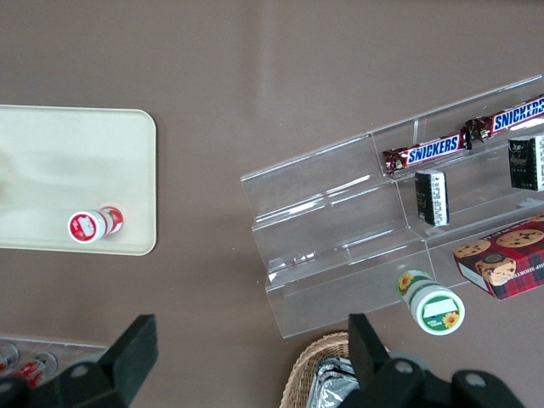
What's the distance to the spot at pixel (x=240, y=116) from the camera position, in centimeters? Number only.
57.4
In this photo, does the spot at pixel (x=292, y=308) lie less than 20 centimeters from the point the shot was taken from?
no
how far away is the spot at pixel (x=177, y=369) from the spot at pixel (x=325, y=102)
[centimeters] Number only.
56.2
